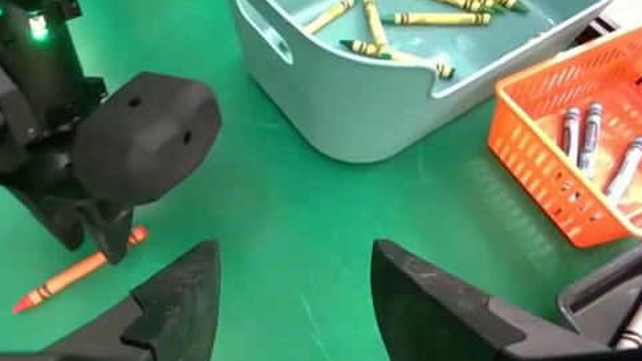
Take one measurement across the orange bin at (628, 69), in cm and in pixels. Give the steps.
Real size ≈ 12.8 cm
Edge pixels: (589, 44), (589, 246)
Size in pixels = 246 − 44 = 202 px
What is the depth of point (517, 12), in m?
0.359
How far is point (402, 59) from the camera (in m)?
0.338
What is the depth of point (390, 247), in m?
0.101
